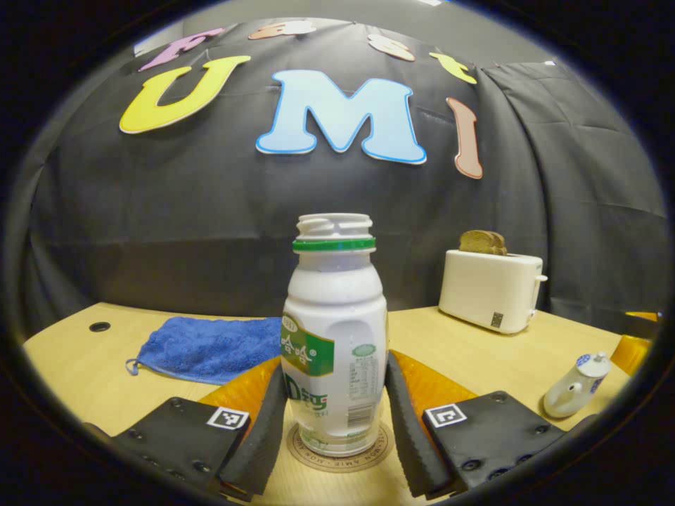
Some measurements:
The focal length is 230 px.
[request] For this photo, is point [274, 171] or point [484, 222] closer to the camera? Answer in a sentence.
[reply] Point [274, 171] is the nearer one.
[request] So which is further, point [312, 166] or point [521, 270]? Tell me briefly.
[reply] Point [312, 166].
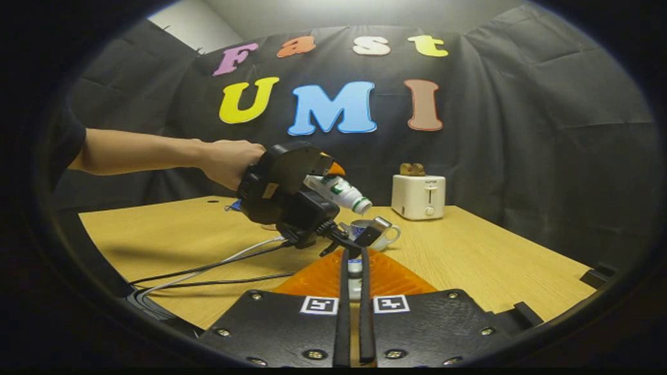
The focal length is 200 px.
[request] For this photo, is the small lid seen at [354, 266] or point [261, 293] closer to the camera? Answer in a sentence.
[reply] Point [261, 293] is the nearer one.
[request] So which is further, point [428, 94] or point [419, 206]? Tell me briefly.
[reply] Point [428, 94].
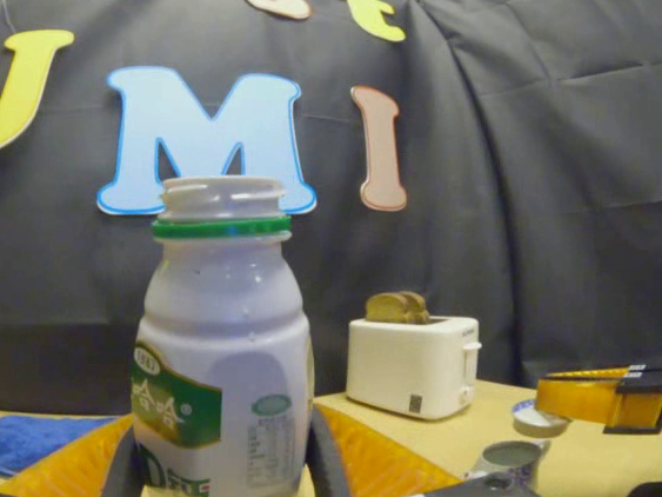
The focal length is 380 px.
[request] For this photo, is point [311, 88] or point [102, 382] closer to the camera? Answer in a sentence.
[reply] Point [102, 382] is the nearer one.
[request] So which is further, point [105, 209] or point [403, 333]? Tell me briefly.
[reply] Point [403, 333].
